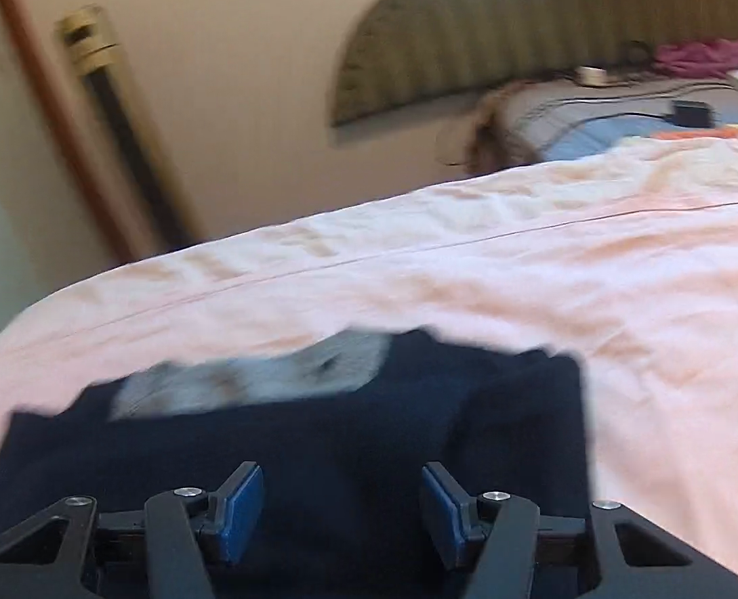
Please tell me the depth of the spot at (338, 430) as seen from the camera. [inches] 8.9
Distance from camera: which is greater, the spot at (616, 323) or the spot at (489, 169)? spot at (489, 169)
Tell me how far into the scene the spot at (5, 107) sits, measured from the camera. [inches] 42.4
